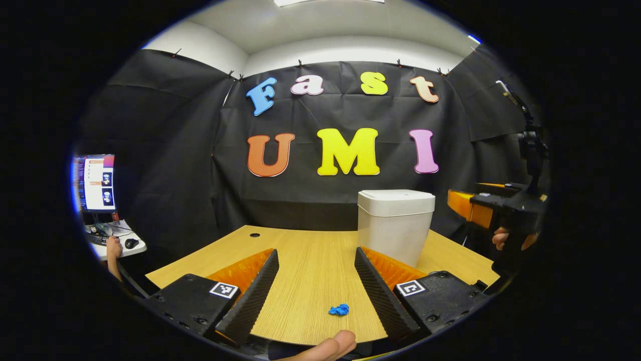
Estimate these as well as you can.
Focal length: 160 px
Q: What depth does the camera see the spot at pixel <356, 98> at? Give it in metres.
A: Estimated at 0.878 metres.
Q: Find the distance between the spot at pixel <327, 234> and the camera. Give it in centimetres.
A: It's 75.4 centimetres away.
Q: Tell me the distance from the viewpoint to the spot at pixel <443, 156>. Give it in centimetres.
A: 74.5 centimetres or so.
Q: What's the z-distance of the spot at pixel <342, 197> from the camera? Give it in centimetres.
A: Looks like 83.8 centimetres.
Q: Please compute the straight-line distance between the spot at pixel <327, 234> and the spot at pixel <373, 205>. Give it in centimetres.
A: Somewhere around 47.6 centimetres.
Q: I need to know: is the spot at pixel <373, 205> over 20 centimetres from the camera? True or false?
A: True
